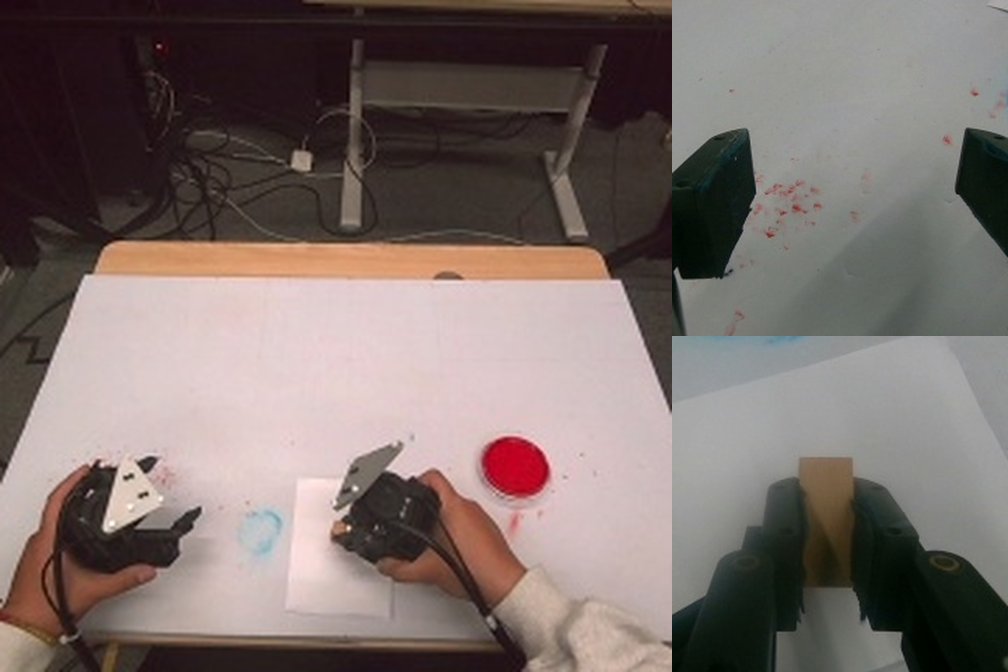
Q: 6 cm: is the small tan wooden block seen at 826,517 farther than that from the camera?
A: yes
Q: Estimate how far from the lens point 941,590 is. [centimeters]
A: 6.8 cm
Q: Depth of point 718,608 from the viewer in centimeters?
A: 6.0 cm
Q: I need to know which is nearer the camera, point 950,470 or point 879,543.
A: point 879,543
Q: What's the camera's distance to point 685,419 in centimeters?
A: 11.7 cm
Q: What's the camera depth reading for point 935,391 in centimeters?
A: 13.3 cm
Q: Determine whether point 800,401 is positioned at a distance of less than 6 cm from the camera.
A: no
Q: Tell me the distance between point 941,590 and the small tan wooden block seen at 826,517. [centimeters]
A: 3.8 cm
